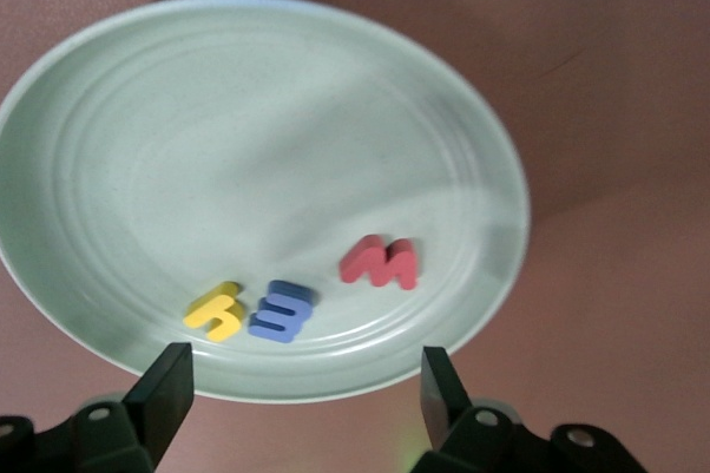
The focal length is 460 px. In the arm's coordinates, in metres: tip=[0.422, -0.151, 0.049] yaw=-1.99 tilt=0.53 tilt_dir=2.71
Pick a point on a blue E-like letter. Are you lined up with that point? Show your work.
Blue E-like letter: at (282, 311)
Spot straight below the gripper: (313, 268)
Offset right in the image: about -0.015 m
Offset up in the image: about -0.022 m
Image right, in the arm's axes = (cos(yaw), sin(yaw)) = (cos(-1.99), sin(-1.99)) = (-0.407, -0.913)
Image up, in the arm's axes = (-sin(yaw), cos(yaw)) = (0.913, -0.407)
Move = offset right * image right + offset up * image up = -0.015 * (-0.407, -0.913) + (-0.022) * (0.913, -0.407) = (-0.014, 0.023) m
New position = tip + move = (0.422, -0.151) + (-0.014, 0.023) = (0.408, -0.128) m
Length of the move = sqrt((-0.014)^2 + 0.023^2) = 0.027 m
Lined up (within 0.02 m)? 0.027 >= 0.02, so no
